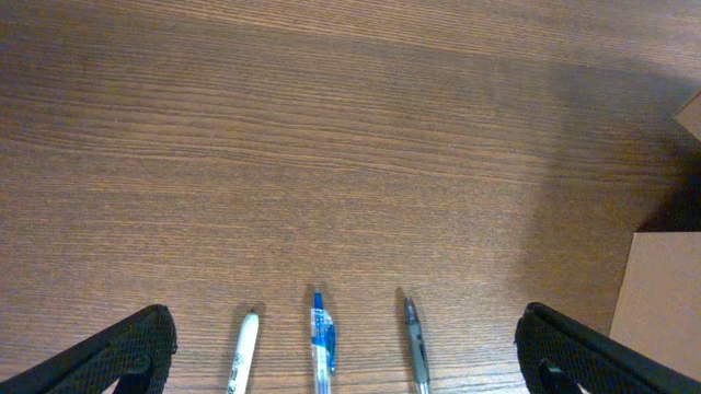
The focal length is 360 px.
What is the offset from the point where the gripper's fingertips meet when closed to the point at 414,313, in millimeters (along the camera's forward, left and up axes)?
(153, -45, -47)

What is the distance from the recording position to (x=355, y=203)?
25.8 centimetres

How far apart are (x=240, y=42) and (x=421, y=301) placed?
23.2 cm

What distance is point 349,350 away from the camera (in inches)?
9.63

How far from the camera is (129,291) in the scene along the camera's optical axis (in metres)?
0.230

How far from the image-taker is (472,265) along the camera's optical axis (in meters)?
0.265

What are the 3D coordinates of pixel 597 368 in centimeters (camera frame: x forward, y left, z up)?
(6.6, -4.6, -3.2)

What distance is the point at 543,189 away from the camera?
0.924 feet

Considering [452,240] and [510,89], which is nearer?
[452,240]

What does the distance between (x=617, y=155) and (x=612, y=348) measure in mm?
294

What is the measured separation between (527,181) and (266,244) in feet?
0.676

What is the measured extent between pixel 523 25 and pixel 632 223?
0.188 metres

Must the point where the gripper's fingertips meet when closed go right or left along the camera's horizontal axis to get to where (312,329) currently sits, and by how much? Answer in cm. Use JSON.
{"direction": "left", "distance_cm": 2.5}

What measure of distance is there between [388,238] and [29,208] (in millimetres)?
238

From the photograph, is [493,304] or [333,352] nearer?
[333,352]

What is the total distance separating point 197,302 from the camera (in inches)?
9.24

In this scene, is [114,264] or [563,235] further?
[563,235]

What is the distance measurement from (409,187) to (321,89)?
9.9 centimetres

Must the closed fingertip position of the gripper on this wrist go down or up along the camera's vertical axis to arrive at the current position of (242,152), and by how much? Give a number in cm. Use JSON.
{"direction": "up", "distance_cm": 6.6}

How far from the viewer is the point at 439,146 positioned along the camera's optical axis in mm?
274

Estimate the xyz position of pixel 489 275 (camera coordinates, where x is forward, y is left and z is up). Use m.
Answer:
(0.266, -0.103, -0.058)

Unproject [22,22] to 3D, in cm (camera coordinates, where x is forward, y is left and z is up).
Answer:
(24.2, 22.5, 12.0)

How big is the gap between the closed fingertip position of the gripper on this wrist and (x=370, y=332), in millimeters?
165

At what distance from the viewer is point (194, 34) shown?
258mm

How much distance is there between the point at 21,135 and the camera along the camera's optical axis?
9.15 inches
